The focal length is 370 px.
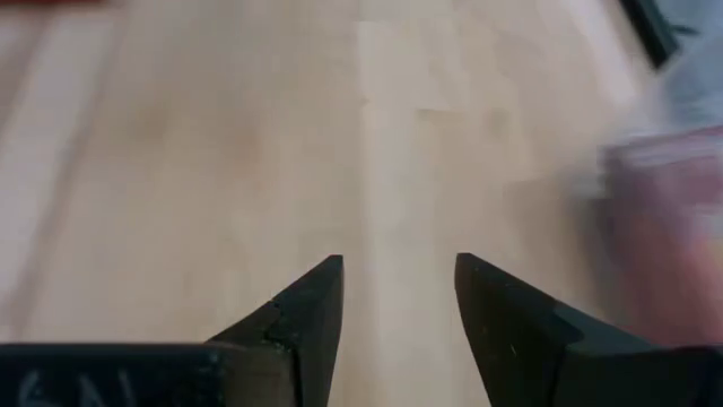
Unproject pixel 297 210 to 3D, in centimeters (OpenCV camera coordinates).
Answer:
(-4.3, 0.4, 23.8)

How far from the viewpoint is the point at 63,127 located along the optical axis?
236mm

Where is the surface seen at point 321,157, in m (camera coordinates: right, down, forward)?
(-0.029, -0.033, 0.257)

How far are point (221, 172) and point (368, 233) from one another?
105 mm

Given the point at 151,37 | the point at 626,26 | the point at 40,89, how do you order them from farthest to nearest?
1. the point at 626,26
2. the point at 151,37
3. the point at 40,89

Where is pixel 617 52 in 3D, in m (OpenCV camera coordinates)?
(0.253, -0.152, 0.361)

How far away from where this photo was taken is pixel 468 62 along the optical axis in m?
0.32

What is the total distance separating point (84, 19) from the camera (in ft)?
0.90

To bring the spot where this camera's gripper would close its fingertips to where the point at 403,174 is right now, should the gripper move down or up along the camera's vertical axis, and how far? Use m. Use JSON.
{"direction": "up", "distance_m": 0.040}

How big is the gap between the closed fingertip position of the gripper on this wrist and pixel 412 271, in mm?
127

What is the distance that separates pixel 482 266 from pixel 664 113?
0.18 metres

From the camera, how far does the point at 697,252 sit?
0.597 ft

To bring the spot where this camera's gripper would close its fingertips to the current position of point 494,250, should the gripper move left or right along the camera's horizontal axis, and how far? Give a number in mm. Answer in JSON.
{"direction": "right", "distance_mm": 78}

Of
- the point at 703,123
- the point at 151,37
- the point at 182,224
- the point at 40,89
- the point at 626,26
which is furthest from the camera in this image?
the point at 626,26

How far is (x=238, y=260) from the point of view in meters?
0.22

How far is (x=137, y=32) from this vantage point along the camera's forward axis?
27.9 centimetres

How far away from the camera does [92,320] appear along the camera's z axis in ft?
0.63

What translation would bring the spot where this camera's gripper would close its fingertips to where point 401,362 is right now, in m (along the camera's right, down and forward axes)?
(0.011, 0.072, 0.100)

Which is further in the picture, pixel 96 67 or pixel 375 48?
pixel 375 48

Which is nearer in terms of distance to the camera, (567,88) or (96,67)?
(96,67)

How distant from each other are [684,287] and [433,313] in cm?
13.2

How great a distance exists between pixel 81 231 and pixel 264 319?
20.7cm

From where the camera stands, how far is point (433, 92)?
0.983 feet

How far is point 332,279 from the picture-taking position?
0.280ft

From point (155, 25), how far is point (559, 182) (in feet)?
1.11

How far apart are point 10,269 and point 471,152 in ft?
0.97

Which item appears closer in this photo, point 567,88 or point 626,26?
point 567,88
